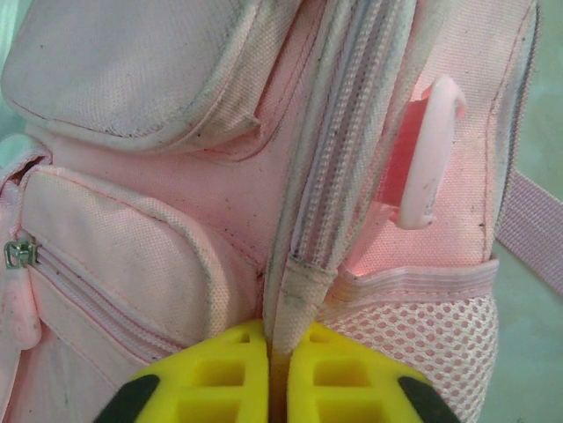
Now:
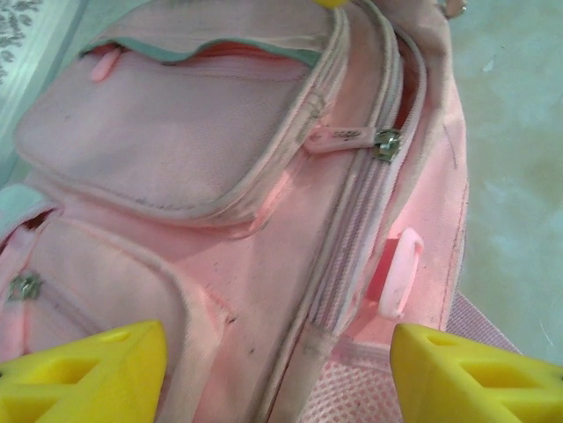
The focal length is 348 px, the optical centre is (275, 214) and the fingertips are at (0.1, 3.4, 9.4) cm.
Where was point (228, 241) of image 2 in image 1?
[233, 164]
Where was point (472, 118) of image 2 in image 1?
out of view
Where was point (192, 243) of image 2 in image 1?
[191, 175]
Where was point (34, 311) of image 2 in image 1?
[38, 279]
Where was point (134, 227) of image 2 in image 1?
[124, 165]
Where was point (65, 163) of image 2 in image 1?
[40, 100]
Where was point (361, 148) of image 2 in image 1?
out of view
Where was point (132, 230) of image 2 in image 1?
[123, 169]
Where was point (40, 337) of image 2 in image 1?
[51, 308]
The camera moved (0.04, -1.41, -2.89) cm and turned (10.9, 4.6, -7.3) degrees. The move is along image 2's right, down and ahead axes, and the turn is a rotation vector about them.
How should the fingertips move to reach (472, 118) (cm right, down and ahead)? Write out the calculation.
In image 1: out of view, so can't triangulate
Depth by eye: about 20.0 cm
Right of the camera: about 11.5 cm
Down from the camera: about -5.6 cm
Offset = (right, down, depth) - fingertips = (11.5, -5.6, 20.0) - (0.1, 3.4, 9.4) = (11.4, -9.0, 10.6) cm
Between the fingers? no
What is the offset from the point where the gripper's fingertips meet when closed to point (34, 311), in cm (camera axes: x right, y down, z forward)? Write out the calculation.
In image 1: (38, 279)
Lens distortion: small
With the camera's turn undone = (38, 279) rotated by (-10.9, -4.6, 7.3) degrees = (-30, 320)
Parallax in x = -30 - 34 = -64 px
Pixels from centre = -30 - 275 = -305 px
Depth = (focal length * move right - pixels from centre * move ahead) / parallax = (348 * 0.04 - (-305) * (-2.89)) / (-64) = (13.92 - 881.45) / (-64) = -867.53 / (-64) = 13.6 cm
Right of the camera: about -9.6 cm
Down from the camera: about 3.8 cm
Offset = (right, down, depth) - fingertips = (-9.6, 3.8, 13.6) - (0.1, 3.4, 9.4) = (-9.7, 0.4, 4.2) cm
Between the fingers? no
